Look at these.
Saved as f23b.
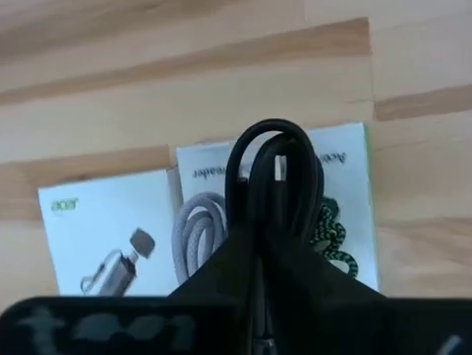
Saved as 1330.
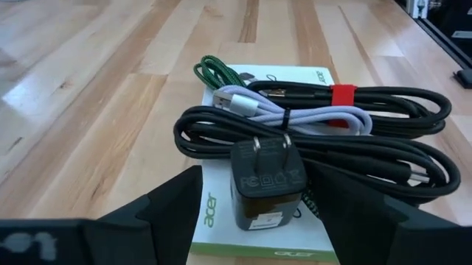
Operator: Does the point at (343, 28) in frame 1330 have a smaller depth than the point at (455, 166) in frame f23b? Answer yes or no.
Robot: no
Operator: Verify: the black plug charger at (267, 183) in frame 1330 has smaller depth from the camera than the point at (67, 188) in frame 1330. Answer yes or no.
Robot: yes
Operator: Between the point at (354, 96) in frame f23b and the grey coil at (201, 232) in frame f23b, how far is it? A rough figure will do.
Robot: about 4 inches
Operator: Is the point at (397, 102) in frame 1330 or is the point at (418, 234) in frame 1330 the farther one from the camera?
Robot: the point at (397, 102) in frame 1330
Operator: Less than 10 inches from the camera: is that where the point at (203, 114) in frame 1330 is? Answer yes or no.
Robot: yes
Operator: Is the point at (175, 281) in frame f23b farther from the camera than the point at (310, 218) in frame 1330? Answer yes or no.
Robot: yes
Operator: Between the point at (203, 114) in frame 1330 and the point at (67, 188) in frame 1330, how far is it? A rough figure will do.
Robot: about 4 inches
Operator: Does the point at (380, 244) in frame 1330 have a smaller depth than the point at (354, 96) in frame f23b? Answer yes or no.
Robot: yes
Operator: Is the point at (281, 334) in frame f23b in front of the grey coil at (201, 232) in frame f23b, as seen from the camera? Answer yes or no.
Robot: yes
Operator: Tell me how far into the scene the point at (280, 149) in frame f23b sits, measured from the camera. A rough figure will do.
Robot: about 4 inches
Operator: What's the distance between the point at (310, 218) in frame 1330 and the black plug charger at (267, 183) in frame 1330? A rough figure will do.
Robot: about 2 inches
